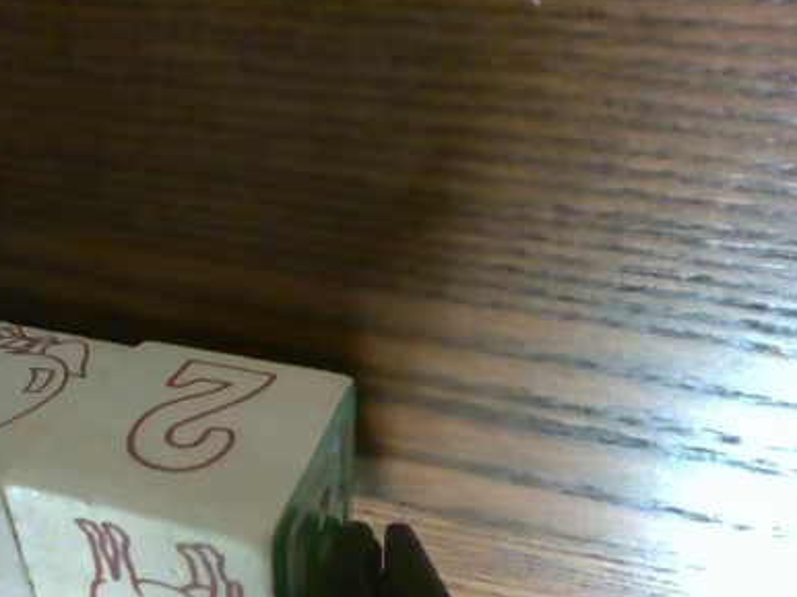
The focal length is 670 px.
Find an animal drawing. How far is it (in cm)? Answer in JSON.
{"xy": [7, 370], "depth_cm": 9.1}
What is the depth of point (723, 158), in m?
0.074
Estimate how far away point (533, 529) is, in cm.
10.2
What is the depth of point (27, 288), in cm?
10.4
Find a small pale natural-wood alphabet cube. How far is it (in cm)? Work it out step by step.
Location: (166, 490)
Opposite edges: (6, 484), (320, 538)
Size in pixels = sqrt((320 - 6)^2 + (538 - 484)^2) = 319 px
Real size ≈ 3.6 cm
Depth = focal length * real size / size in pixels = 670 * 3.6 / 319 = 7.6 cm
